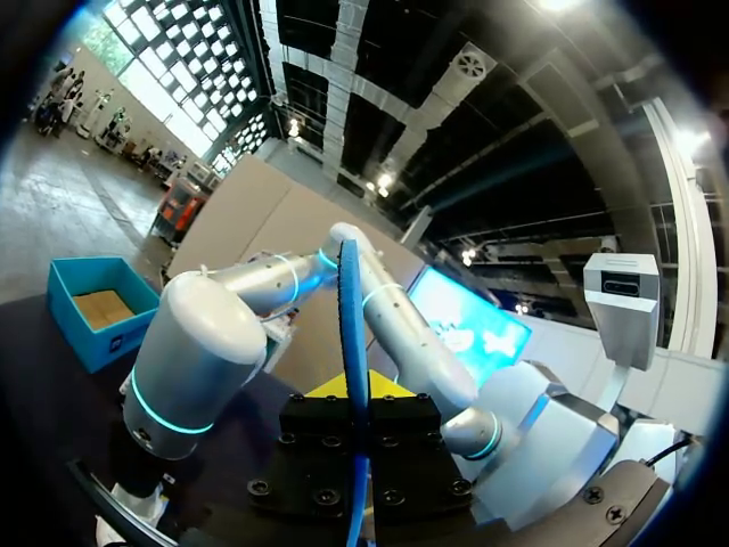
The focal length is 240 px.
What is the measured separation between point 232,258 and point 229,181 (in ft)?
2.91

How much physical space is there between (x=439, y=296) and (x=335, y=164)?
6604mm

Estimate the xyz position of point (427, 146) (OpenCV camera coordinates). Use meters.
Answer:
(1.508, -3.093, 4.864)

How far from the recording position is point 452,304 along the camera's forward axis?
5.964 feet

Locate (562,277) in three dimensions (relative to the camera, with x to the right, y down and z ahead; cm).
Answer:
(557.4, -5.0, 504.5)

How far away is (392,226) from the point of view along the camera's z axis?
25.309 feet

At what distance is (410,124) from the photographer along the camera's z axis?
159.03 inches

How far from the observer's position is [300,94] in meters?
5.00

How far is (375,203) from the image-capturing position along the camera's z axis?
297.06 inches

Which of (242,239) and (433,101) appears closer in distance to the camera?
(242,239)

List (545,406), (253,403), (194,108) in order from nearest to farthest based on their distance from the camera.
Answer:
(545,406) → (253,403) → (194,108)

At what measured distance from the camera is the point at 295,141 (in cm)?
705.9

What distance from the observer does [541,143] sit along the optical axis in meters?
2.93

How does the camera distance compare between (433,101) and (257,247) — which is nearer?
(257,247)

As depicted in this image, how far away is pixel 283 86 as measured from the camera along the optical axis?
188.95 inches

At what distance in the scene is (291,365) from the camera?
6.863 ft

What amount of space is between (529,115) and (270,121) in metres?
7.56

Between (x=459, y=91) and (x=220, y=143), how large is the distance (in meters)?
6.28

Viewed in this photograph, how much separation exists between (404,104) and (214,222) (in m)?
3.87

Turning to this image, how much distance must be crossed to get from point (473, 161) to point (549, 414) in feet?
17.91

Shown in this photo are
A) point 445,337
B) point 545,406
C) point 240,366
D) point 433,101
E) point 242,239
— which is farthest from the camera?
point 433,101

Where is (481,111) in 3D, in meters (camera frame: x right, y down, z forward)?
(2.197, -3.122, 3.266)

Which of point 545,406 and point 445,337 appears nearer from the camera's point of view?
point 545,406
